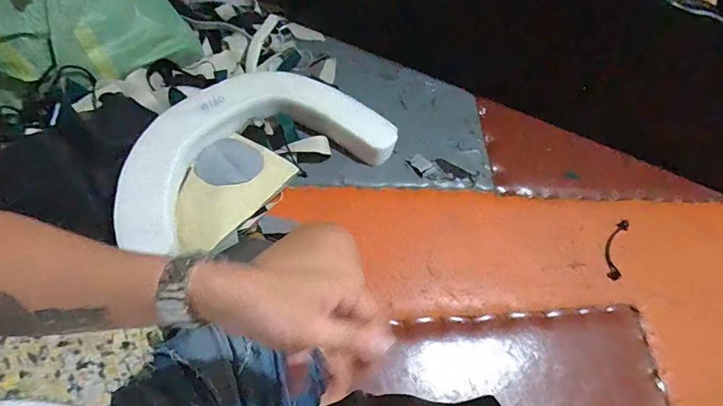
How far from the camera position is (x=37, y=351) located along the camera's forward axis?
22.97 inches

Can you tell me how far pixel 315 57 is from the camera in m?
1.06

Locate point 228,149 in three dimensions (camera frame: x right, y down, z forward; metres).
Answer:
(-0.264, -0.107, 0.860)

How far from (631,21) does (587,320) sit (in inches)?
24.93

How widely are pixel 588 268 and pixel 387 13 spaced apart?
950 mm

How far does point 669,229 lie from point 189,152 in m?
1.01

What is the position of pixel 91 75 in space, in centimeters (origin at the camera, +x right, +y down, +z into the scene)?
(-50.5, -24.0, 81.1)

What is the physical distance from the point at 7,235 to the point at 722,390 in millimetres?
1051

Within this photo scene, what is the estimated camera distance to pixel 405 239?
866 mm

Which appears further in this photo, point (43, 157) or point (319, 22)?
point (319, 22)

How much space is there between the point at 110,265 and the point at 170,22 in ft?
2.52

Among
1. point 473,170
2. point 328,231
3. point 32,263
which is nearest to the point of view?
point 32,263

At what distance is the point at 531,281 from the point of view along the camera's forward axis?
845 millimetres

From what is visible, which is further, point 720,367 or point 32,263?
point 720,367

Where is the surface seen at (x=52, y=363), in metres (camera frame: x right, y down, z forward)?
(-0.414, 0.215, 0.579)

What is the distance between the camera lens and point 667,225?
0.93 metres

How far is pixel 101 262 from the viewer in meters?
0.32

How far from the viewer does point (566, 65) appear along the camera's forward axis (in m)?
1.01

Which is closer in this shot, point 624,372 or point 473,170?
point 624,372

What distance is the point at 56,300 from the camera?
0.31 m

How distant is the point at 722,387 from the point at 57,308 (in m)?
1.01

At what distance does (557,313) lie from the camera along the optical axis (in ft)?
2.68

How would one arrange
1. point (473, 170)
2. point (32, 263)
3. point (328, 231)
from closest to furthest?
point (32, 263), point (328, 231), point (473, 170)
